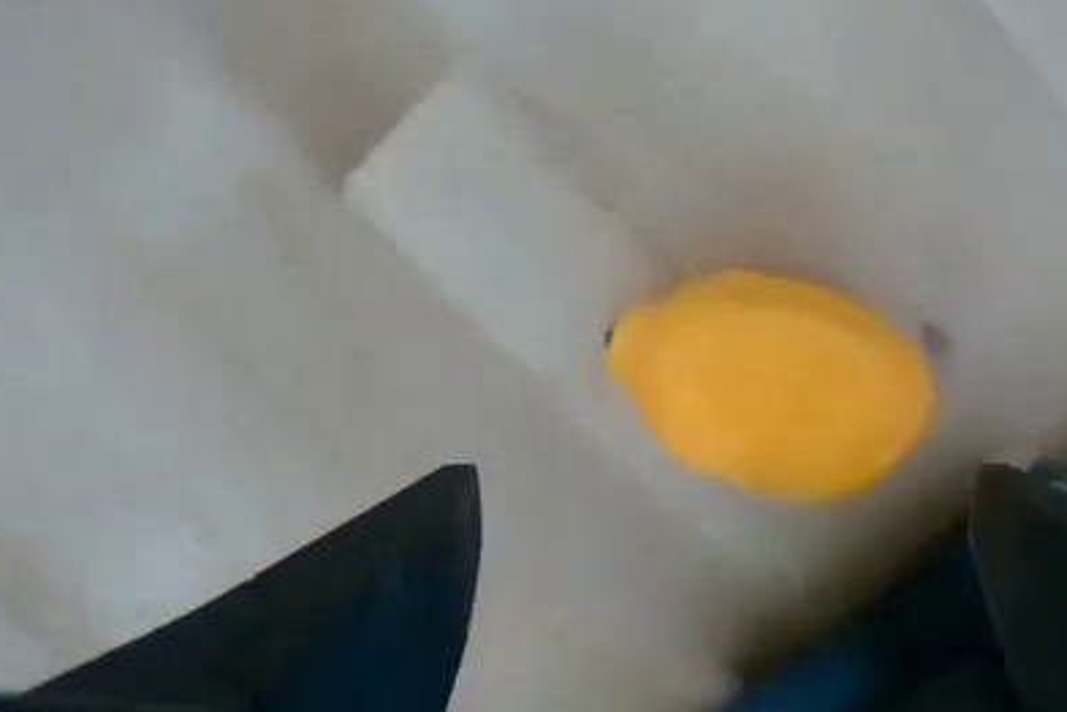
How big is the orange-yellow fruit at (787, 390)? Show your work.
Real span: about 7.2 cm
Edges: (616, 322), (918, 443)
Apparent span = sqrt((918 - 616)^2 + (443 - 322)^2) = 325 px
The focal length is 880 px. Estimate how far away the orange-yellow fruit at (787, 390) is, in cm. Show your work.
Distance from the camera = focal length * real span / apparent span = 880 * 7.2 / 325 = 19.5 cm
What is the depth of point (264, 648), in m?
0.062
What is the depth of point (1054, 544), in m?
0.087
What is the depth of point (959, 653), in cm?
21.9
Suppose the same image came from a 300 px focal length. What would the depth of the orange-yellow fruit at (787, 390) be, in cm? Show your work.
Distance from the camera = focal length * real span / apparent span = 300 * 7.2 / 325 = 6.6 cm
